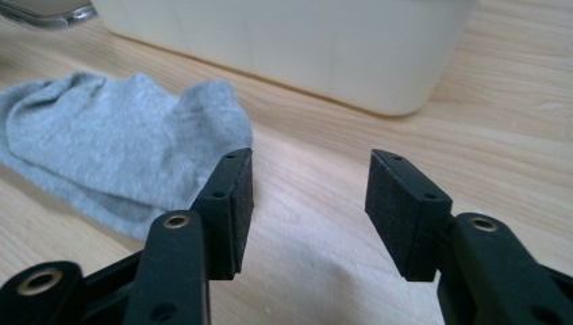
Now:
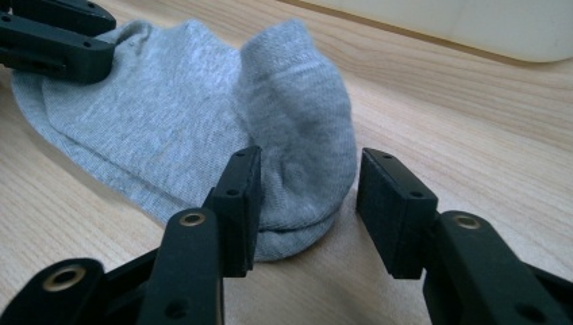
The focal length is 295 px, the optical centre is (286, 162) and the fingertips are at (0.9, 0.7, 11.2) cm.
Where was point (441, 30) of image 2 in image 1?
[323, 90]
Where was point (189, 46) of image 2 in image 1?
[135, 90]
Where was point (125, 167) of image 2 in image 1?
[71, 178]
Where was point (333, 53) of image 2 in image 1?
[244, 105]
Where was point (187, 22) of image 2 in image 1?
[135, 74]
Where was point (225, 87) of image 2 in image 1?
[159, 117]
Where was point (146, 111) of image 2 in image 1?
[93, 137]
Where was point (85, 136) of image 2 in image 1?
[40, 158]
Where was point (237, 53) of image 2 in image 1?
[173, 97]
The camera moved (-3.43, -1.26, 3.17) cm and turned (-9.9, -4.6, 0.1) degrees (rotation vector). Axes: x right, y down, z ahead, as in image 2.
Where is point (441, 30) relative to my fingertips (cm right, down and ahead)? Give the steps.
In image 1: (323, 90)
Lens distortion: small
With the camera's turn undone = (323, 90) rotated by (9.9, 4.6, -0.1) degrees = (350, 31)
Shift in x = 350 - 441 = -91 px
Pixels from centre = 350 - 286 = 64 px
Depth = (focal length * move right - pixels from centre * move ahead) / shift = (295 * (-3.43) - 64 * 3.17) / (-91) = (-1011.85 - 202.88) / (-91) = -1214.73 / (-91) = 13.3 cm
Right of the camera = (x - centre x) * depth / focal length = (441 - 286) * 13.3 / 295 = 7.0 cm
Down from the camera = (y - centre y) * depth / focal length = (30 - 162) * 13.3 / 295 = -6.0 cm
From the fingertips = (right, down, depth) - fingertips = (7.0, -6.0, 13.3) - (0.9, 0.7, 11.2) = (6.1, -6.7, 2.1) cm
Between the fingers? no
